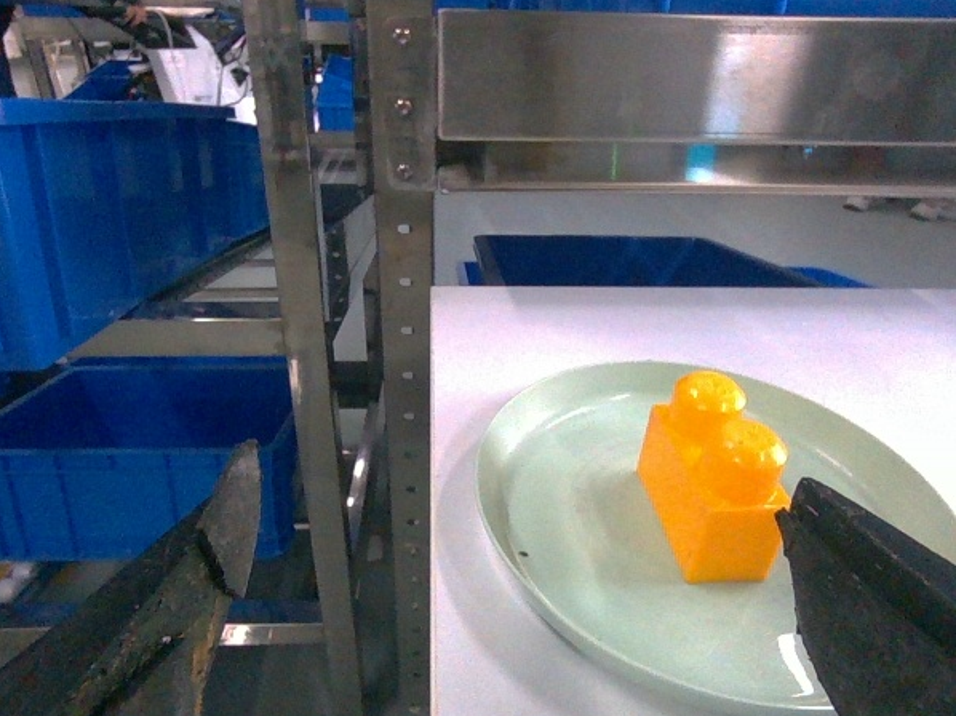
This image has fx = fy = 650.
Along the gripper's forward direction, how far do the fingertips have left to the pale green plate? Give it in inches.
4.4
The gripper must shift which way to line up with the yellow block, left or right?
right
Looking down the gripper's axis, how far ahead of the tips is the yellow block? Give it in inches.
3.7
